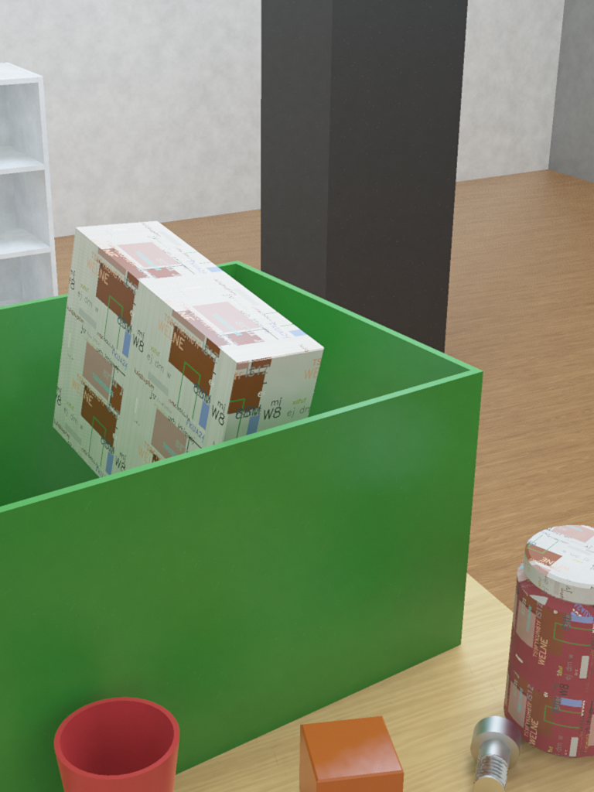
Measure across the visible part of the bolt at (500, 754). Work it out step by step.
Physical span ≈ 3.0 cm
Edges: (471, 754), (519, 754)
Span in pixels = 519 − 471 = 48 px
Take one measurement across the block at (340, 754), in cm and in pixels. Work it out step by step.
Physical span ≈ 6.0 cm
Edges: (299, 754), (396, 754)
Span in pixels = 396 − 299 = 97 px
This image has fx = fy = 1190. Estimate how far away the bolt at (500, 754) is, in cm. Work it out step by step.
Depth = focal length × physical span / span in pixels = 1190 × 3.0 / 48 = 74.4 cm
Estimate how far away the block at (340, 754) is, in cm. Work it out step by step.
Depth = focal length × physical span / span in pixels = 1190 × 6.0 / 97 = 73.6 cm
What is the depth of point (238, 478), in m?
0.704
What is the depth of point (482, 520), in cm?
254.7
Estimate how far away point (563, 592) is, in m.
0.729
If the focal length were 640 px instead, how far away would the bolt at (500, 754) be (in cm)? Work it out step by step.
Depth = focal length × physical span / span in pixels = 640 × 3.0 / 48 = 40.0 cm
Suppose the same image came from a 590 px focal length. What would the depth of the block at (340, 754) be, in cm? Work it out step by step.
Depth = focal length × physical span / span in pixels = 590 × 6.0 / 97 = 36.5 cm
